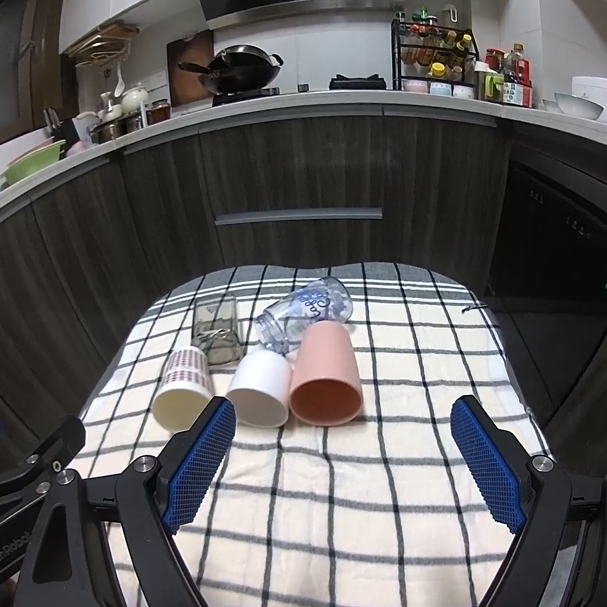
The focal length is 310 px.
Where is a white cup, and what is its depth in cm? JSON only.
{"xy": [258, 391], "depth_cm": 28.2}
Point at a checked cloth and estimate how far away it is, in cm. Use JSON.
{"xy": [361, 521], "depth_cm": 23.5}
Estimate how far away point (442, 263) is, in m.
1.079
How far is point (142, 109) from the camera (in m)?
1.019
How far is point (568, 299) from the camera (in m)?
0.564
